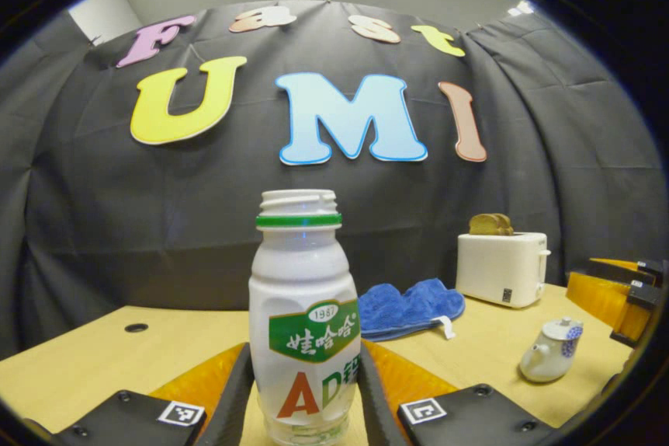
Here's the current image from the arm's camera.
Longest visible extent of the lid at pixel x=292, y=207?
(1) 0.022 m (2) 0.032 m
2
